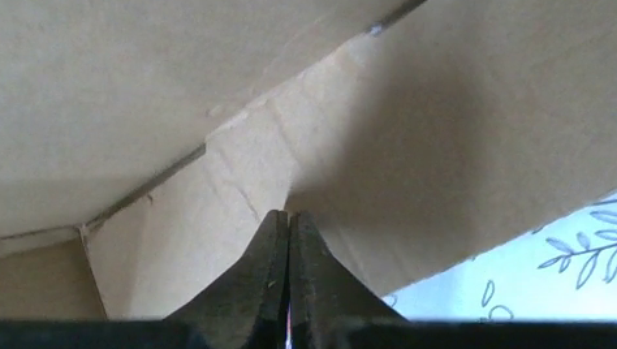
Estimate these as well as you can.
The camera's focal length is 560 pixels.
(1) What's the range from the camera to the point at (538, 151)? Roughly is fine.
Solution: 127 millimeters
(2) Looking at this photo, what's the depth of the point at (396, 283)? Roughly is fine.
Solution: 146 millimeters
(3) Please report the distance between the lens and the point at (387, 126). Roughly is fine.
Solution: 140 millimeters
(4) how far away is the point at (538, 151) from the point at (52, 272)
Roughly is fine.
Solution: 143 millimeters
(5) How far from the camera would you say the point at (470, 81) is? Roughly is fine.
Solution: 130 millimeters
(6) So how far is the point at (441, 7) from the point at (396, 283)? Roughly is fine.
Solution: 69 millimeters
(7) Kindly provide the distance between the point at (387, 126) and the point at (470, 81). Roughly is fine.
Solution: 23 millimeters
